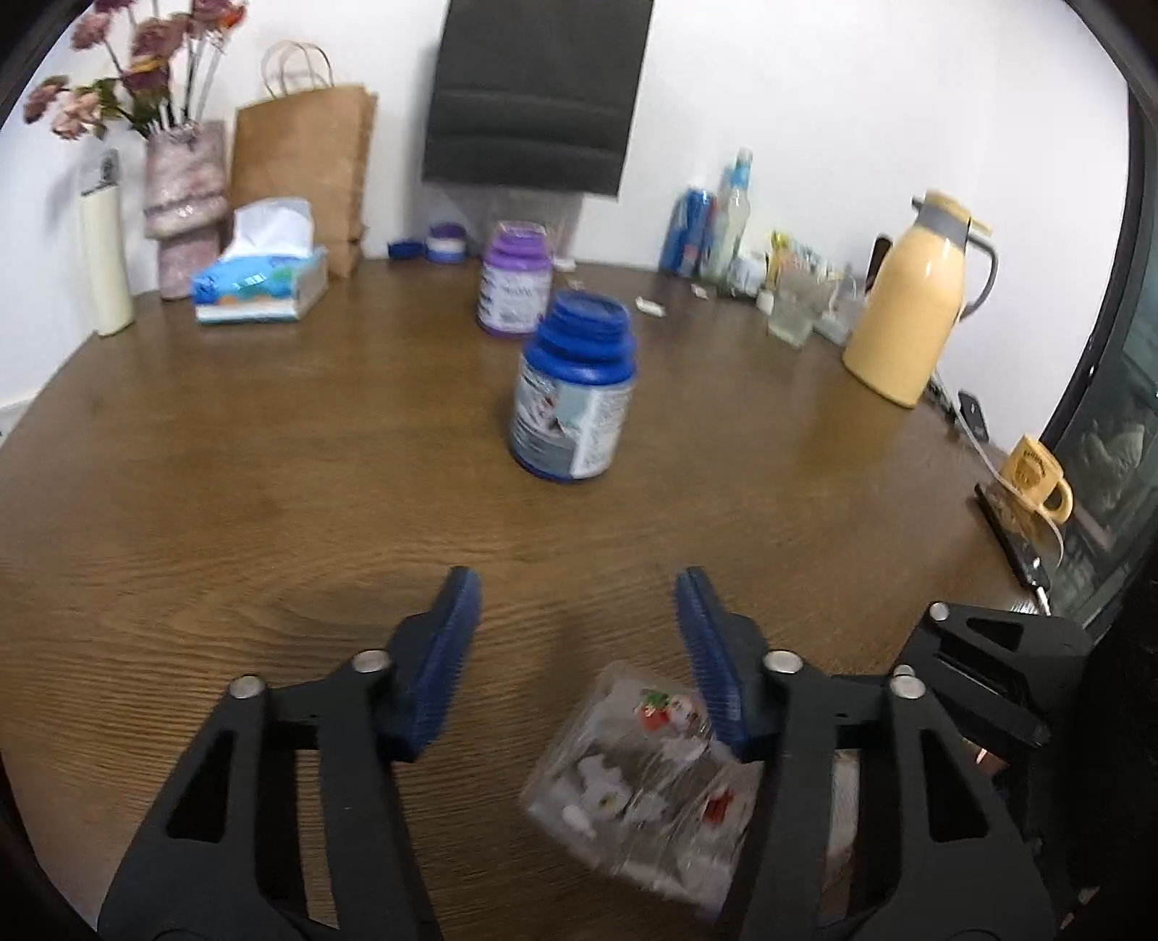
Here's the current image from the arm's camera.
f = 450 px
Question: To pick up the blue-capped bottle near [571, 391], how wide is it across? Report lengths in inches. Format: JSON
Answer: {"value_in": 2.4}

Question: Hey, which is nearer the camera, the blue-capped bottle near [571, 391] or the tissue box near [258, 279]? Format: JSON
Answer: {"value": "blue-capped bottle"}

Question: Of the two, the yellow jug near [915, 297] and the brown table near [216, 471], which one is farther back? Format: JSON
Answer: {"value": "yellow jug"}

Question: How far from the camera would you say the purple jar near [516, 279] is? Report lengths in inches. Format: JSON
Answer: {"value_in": 14.4}

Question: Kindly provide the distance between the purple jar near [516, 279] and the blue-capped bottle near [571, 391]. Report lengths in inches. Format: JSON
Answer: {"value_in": 7.7}

